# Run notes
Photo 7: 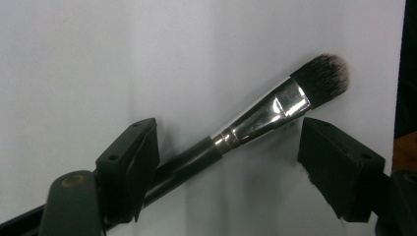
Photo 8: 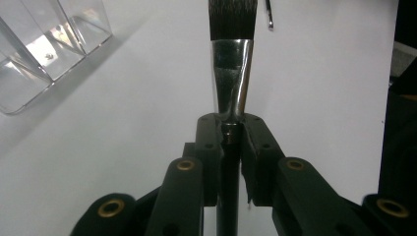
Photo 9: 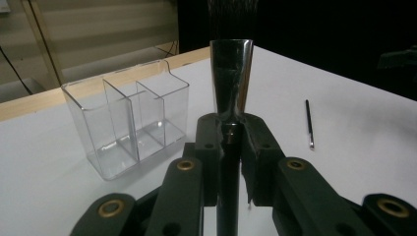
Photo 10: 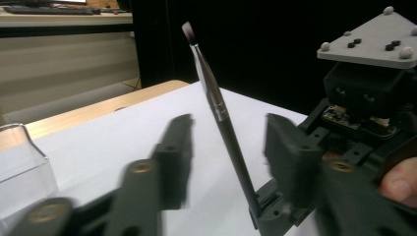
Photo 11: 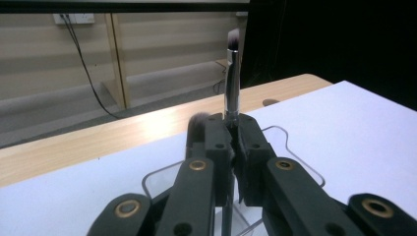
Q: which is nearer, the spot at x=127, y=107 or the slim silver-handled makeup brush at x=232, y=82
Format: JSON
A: {"estimate": "slim silver-handled makeup brush at x=232, y=82"}
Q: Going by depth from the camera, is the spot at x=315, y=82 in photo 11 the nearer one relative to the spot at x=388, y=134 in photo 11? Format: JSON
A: {"estimate": false}
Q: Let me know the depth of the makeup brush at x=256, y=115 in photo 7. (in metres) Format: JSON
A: {"estimate_m": 0.095}
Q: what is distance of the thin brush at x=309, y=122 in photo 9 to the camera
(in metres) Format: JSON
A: {"estimate_m": 0.377}
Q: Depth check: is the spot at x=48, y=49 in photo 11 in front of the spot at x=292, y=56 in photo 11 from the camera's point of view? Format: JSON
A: {"estimate": true}
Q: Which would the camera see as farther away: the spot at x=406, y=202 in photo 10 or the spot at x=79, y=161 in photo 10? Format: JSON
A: {"estimate": "spot at x=79, y=161 in photo 10"}
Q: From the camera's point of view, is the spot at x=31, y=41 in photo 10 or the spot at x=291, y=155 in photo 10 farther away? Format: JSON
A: {"estimate": "spot at x=31, y=41 in photo 10"}
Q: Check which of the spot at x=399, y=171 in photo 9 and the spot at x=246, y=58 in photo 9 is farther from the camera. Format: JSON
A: {"estimate": "spot at x=399, y=171 in photo 9"}
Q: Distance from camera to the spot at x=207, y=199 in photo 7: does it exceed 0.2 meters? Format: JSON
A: {"estimate": false}
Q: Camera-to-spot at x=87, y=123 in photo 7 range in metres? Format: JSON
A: {"estimate_m": 0.102}
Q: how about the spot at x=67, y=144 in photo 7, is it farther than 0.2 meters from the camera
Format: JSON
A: {"estimate": false}
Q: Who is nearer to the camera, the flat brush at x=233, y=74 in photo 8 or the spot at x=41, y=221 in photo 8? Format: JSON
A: {"estimate": "flat brush at x=233, y=74 in photo 8"}
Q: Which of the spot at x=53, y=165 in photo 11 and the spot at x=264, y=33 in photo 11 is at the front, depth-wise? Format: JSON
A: {"estimate": "spot at x=53, y=165 in photo 11"}
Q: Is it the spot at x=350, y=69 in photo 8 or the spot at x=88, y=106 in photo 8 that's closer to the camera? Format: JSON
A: {"estimate": "spot at x=88, y=106 in photo 8"}
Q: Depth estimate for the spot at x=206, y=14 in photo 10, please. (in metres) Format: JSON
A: {"estimate_m": 1.159}
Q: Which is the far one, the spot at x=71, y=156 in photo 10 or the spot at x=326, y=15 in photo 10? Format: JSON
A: {"estimate": "spot at x=326, y=15 in photo 10"}
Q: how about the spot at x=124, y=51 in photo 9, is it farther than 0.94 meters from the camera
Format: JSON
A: {"estimate": true}
